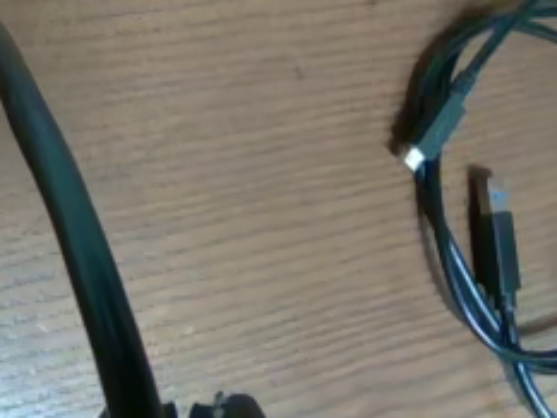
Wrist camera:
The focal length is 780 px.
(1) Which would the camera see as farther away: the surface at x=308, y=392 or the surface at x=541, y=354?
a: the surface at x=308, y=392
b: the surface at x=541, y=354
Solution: b
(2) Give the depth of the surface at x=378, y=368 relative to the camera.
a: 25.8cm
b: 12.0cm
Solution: a
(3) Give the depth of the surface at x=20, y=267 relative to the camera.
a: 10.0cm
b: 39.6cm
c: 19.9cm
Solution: c
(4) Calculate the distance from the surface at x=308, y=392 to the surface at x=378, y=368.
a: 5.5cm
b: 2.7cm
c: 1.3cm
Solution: b
